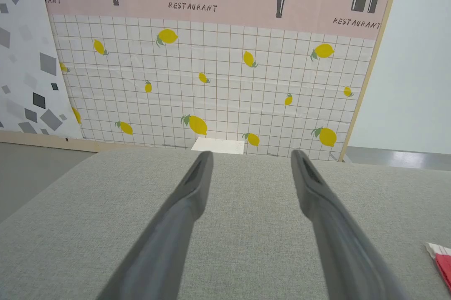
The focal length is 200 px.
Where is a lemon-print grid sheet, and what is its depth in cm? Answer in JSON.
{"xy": [236, 98], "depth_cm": 86.3}
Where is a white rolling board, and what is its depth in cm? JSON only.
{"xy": [437, 108], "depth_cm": 101.7}
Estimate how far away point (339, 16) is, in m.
0.71
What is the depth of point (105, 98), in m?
0.89
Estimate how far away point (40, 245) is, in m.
0.22
